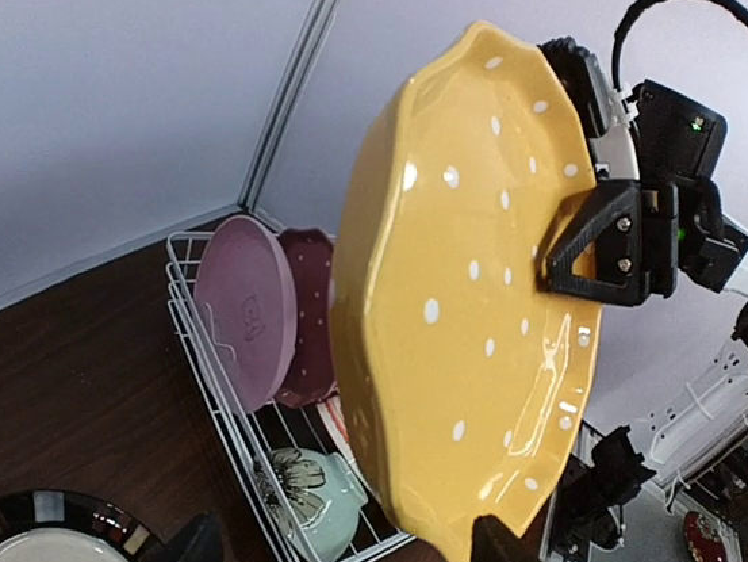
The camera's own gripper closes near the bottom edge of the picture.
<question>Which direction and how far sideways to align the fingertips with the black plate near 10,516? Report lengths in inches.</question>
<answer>left: 10.8 in</answer>
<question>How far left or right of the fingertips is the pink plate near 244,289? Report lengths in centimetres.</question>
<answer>left: 10.5 cm</answer>
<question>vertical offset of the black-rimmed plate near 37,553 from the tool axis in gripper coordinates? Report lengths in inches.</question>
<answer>down: 8.3 in</answer>
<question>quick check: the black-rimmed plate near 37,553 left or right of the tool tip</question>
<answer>left</answer>
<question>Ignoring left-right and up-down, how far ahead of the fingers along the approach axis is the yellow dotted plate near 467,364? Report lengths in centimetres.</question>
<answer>approximately 6.4 cm</answer>
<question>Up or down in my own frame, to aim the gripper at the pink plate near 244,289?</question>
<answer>down</answer>
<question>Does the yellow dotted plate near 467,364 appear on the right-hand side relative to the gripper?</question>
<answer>yes</answer>
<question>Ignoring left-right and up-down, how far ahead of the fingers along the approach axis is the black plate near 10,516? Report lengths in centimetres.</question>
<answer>approximately 11.5 cm</answer>
